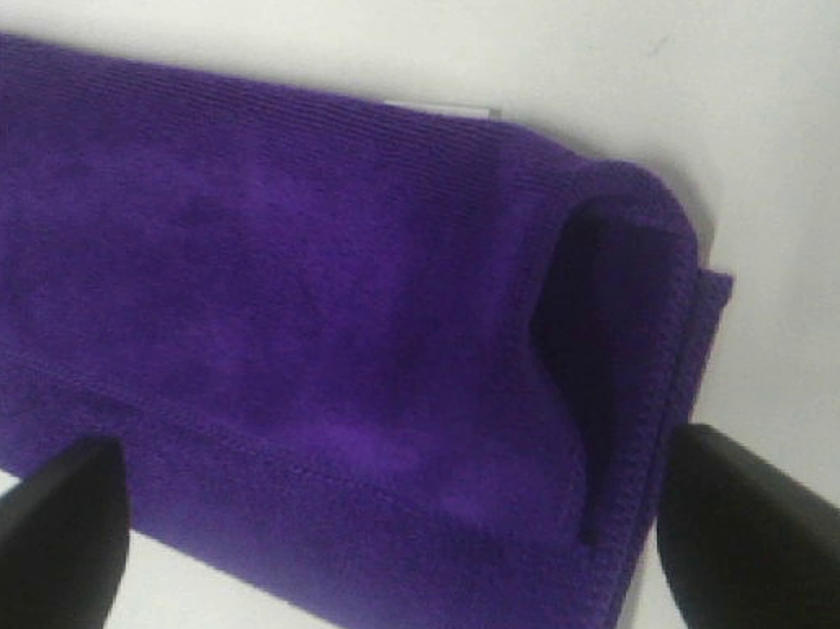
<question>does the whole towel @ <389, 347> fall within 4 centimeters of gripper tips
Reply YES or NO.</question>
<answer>NO</answer>
